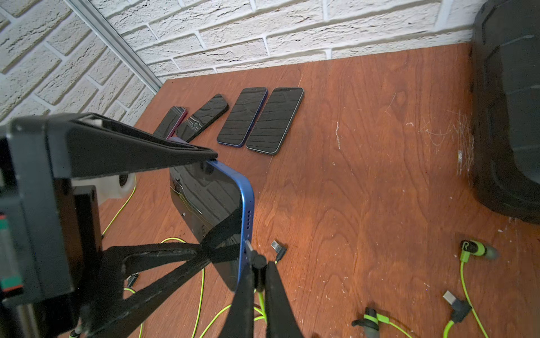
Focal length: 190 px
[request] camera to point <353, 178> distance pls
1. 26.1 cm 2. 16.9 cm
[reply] 1
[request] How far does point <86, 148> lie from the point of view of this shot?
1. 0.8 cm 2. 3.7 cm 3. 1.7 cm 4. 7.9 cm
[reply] 4
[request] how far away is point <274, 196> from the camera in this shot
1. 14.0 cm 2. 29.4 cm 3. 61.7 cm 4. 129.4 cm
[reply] 2
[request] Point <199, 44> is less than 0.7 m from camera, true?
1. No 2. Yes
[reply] 2
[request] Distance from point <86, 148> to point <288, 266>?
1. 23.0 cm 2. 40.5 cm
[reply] 1
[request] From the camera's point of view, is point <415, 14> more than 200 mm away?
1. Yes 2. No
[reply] 1
